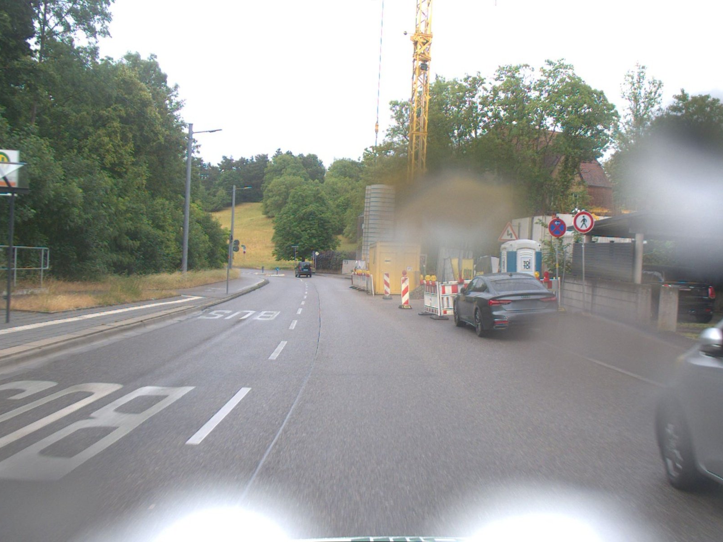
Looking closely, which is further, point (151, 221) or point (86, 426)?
point (151, 221)

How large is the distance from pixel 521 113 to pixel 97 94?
3621cm

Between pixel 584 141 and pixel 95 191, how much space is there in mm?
39104

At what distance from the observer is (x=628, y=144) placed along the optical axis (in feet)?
207

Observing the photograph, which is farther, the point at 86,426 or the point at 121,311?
the point at 121,311

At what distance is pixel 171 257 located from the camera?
43.4 meters

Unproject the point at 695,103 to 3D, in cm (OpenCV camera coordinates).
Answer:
(2994, -1434, 6487)

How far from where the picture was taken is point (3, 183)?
15.2 metres

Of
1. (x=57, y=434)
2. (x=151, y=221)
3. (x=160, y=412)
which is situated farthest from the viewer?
(x=151, y=221)

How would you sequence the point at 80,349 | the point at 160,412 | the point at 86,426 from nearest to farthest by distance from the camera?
the point at 86,426
the point at 160,412
the point at 80,349

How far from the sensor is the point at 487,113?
199 feet

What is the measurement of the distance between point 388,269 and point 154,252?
12.7 meters

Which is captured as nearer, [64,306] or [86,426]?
[86,426]

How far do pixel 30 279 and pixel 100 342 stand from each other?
1491 cm

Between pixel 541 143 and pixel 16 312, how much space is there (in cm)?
4733

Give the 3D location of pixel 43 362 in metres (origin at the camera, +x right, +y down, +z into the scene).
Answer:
(-4.65, 1.27, 10.74)

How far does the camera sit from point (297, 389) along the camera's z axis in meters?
9.17

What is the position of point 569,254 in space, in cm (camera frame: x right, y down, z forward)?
(746, -58, 2603)

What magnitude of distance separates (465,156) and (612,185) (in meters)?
20.5

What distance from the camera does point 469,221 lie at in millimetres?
55456

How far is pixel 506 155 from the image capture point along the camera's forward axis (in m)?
55.2

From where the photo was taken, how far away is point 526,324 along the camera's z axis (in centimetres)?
1620

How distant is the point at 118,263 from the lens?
3478cm
